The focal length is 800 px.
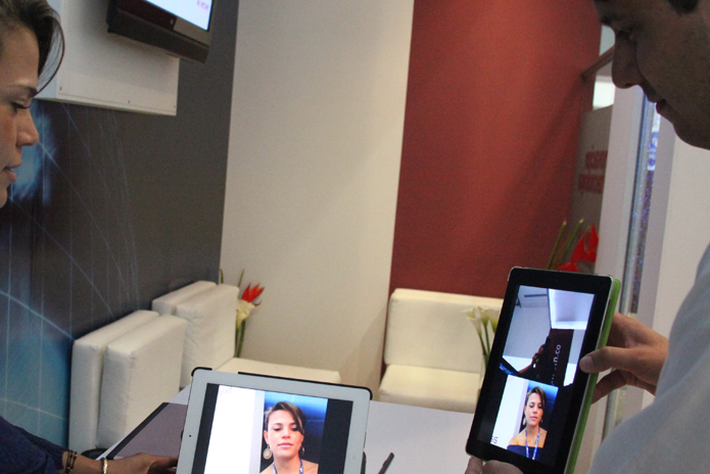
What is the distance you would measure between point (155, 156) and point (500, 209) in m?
2.06

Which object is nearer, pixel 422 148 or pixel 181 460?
pixel 181 460

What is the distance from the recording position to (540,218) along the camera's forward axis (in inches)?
178

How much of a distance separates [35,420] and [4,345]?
1.06 feet

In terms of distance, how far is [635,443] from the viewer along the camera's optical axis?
2.47 feet

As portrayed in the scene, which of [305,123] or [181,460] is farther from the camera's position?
[305,123]

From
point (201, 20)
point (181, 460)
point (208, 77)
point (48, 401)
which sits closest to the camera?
point (181, 460)

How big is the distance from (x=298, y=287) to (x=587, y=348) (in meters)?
3.40

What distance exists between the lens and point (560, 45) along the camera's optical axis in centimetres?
442

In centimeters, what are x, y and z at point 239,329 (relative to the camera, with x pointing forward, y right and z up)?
(434, -63, -51)

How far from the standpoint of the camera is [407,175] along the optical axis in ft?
14.9

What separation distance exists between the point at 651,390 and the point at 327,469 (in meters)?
0.51

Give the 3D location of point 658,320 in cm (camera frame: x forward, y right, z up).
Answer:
(259, 93, -26)

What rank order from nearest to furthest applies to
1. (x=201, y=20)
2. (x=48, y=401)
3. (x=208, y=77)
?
(x=48, y=401) → (x=201, y=20) → (x=208, y=77)

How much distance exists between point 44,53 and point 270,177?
10.5 feet

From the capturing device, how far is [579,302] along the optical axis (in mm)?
1281

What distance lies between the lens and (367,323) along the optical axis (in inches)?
181

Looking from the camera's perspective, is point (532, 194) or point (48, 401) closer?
point (48, 401)

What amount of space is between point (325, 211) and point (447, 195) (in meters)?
0.68

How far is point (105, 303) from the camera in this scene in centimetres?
285

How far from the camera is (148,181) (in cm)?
318

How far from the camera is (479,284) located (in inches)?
180

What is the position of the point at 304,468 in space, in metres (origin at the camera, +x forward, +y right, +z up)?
(1.30, -0.08, -0.38)
